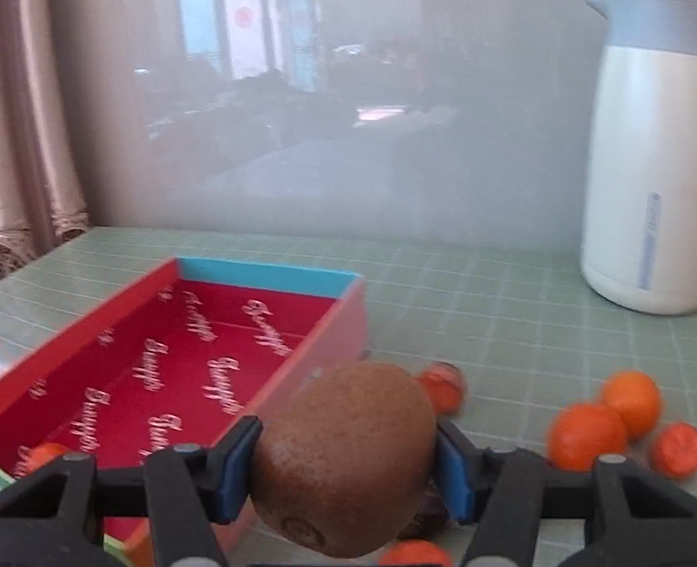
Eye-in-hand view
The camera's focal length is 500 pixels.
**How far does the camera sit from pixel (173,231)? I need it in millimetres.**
Approx. 648 mm.

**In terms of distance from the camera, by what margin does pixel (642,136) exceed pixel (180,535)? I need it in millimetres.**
Approx. 255 mm.

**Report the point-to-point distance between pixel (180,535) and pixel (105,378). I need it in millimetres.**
Approx. 311 mm.

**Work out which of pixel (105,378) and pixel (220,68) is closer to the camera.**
Pixel (105,378).

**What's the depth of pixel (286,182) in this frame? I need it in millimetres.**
Approx. 606 mm.

